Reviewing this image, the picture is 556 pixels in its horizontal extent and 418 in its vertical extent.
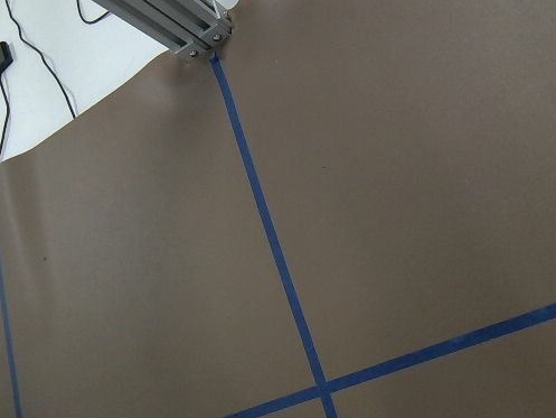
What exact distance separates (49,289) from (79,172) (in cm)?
14.7

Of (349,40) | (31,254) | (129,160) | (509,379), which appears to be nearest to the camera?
(509,379)

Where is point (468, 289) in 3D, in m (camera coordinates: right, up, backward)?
(0.151, -0.064, -0.402)

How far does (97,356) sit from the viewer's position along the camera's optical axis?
1.927 feet

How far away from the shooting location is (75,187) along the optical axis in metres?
0.646

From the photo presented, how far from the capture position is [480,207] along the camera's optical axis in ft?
1.333

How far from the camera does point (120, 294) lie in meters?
0.584

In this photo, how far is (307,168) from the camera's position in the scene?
49.0cm

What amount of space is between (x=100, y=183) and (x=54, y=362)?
0.712 ft

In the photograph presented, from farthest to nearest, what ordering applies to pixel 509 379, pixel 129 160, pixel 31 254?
pixel 31 254 > pixel 129 160 > pixel 509 379

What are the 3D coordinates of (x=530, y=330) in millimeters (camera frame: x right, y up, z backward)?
(189, -90, -376)

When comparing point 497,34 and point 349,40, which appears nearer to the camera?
point 497,34

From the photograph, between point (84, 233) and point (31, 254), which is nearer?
point (84, 233)

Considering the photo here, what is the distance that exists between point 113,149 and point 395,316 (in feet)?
1.268

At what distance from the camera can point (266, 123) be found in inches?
20.48

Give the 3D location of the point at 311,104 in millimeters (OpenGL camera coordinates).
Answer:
(33, 101, -498)

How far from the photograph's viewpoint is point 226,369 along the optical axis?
502 millimetres

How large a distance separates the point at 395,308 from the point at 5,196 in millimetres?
553

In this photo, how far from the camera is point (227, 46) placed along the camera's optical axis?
0.557 metres

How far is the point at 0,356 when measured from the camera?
2.195ft

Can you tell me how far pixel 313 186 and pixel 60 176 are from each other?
13.94 inches

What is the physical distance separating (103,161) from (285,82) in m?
0.253

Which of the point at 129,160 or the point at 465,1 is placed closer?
the point at 465,1
